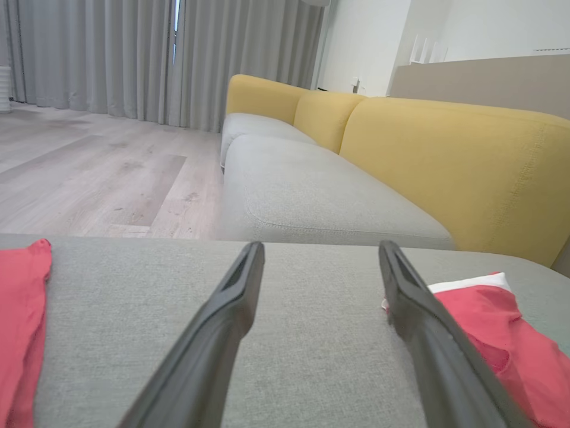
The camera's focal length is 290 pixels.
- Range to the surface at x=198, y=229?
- Approximately 121.9 cm.
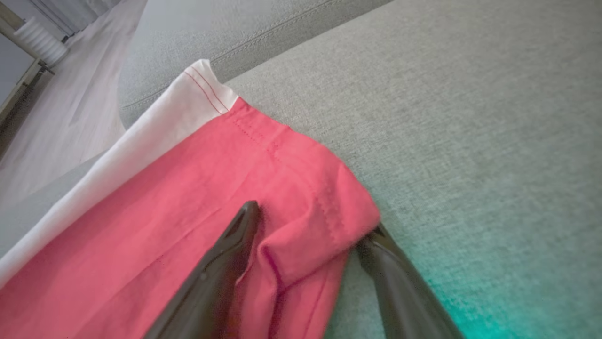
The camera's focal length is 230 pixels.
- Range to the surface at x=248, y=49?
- Approximately 31.3 cm.
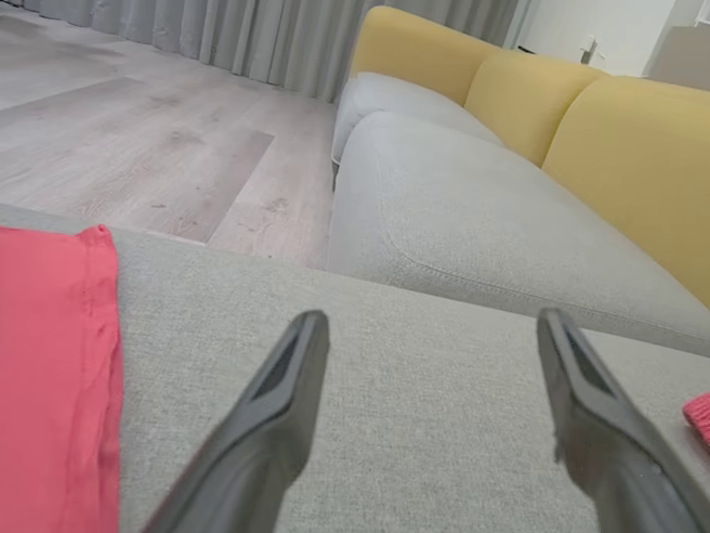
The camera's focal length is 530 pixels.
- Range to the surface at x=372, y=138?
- Approximately 124.2 cm.
